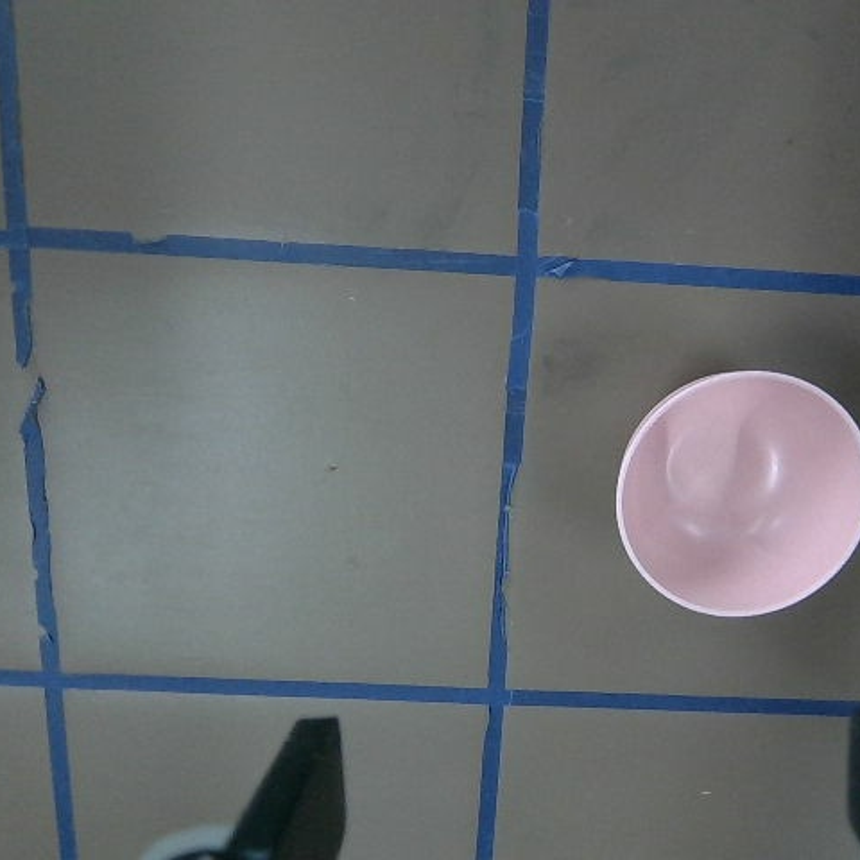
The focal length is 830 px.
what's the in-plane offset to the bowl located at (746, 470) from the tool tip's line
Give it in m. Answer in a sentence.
Slide 0.099 metres right and 0.010 metres up.
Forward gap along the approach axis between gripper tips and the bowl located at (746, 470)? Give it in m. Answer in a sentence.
That'd be 0.277 metres.
